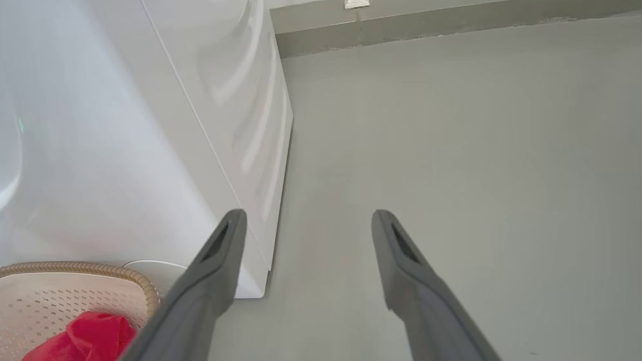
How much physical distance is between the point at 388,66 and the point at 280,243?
0.581 metres

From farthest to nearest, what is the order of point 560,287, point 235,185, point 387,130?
1. point 387,130
2. point 560,287
3. point 235,185

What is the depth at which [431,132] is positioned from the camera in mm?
637

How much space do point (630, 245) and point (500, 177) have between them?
181mm

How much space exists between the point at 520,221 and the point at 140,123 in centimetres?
49.4

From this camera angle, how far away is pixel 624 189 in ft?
1.589

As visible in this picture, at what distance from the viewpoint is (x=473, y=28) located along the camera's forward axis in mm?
906

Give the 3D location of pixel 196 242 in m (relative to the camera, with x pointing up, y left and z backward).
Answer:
(-0.063, 0.126, -0.309)

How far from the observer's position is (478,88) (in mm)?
715

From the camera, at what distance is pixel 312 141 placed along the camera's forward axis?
0.664m

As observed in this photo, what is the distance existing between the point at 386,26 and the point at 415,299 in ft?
3.172

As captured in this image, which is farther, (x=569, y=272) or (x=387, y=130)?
(x=387, y=130)

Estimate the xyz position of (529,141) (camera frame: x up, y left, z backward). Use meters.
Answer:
(0.069, -0.364, -0.582)

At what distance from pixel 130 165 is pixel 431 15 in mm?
906

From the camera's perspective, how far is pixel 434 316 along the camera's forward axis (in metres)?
0.071

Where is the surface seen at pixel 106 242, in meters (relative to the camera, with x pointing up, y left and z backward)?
(-0.065, 0.227, -0.314)

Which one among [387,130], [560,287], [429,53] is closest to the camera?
[560,287]

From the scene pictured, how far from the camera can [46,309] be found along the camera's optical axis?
0.391 meters

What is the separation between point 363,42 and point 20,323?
3.171 ft

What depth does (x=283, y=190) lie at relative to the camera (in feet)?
1.881

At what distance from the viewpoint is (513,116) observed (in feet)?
2.088

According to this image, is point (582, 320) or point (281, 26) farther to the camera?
point (281, 26)

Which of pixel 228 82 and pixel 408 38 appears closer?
pixel 228 82
